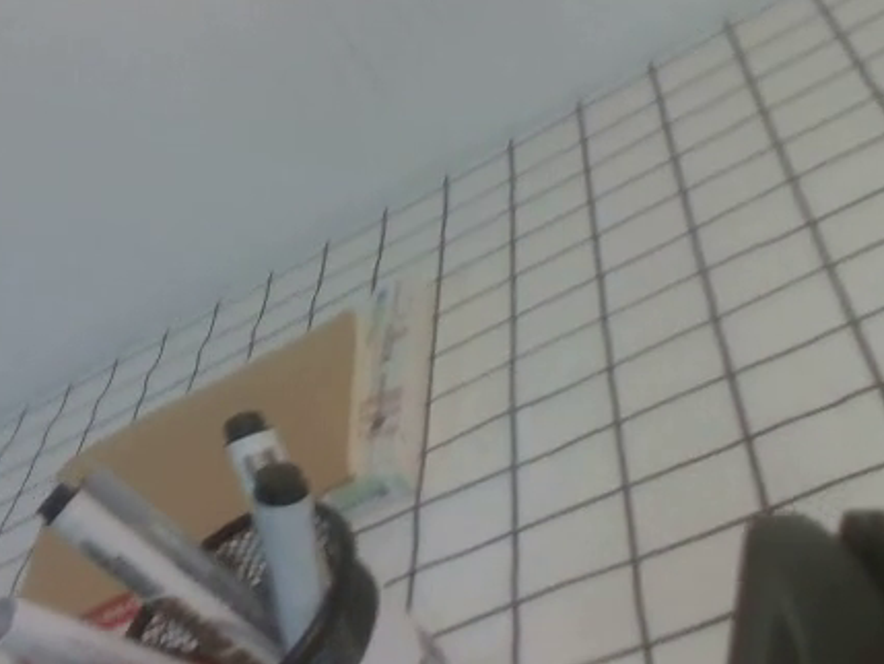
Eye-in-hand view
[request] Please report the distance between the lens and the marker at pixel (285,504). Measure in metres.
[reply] 0.324 m or so.
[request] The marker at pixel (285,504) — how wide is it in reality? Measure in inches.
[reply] Just about 0.6 in.
